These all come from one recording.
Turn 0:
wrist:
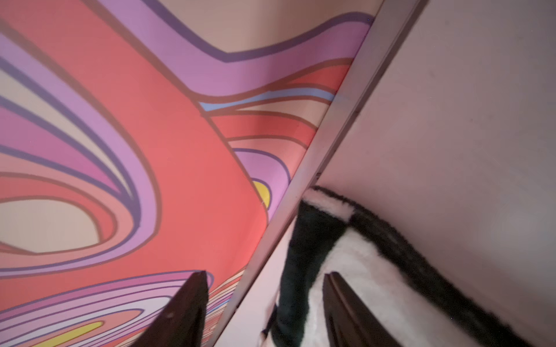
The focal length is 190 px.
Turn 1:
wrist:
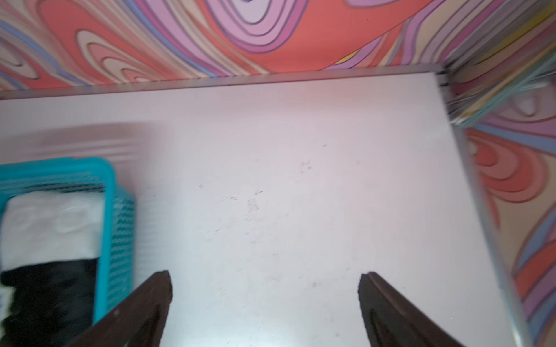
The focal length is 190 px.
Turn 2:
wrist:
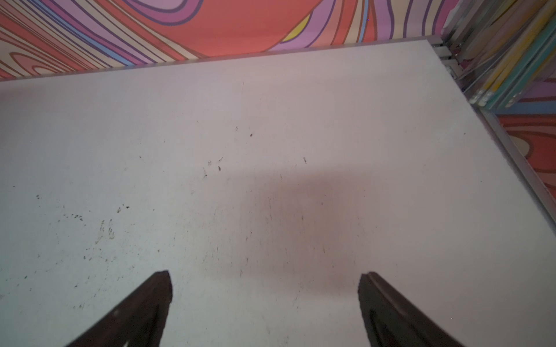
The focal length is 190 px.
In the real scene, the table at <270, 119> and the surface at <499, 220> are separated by 247mm, point to point.
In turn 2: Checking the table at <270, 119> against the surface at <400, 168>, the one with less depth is the surface at <400, 168>.
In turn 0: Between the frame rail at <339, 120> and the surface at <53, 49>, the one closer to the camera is the surface at <53, 49>.
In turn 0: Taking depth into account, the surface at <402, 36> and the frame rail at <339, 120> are 55mm apart.
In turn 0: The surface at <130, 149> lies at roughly 124mm from the camera.
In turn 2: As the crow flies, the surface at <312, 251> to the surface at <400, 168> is 127mm.
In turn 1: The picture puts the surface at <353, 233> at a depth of 355mm.
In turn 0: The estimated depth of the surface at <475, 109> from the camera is 84mm.
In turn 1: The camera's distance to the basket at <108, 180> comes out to 277mm.
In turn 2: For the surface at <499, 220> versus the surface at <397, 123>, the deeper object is the surface at <397, 123>.
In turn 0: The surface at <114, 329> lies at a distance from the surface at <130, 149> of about 306mm.
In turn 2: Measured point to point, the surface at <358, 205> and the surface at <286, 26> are 287mm apart.
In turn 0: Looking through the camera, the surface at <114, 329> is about 280mm away.
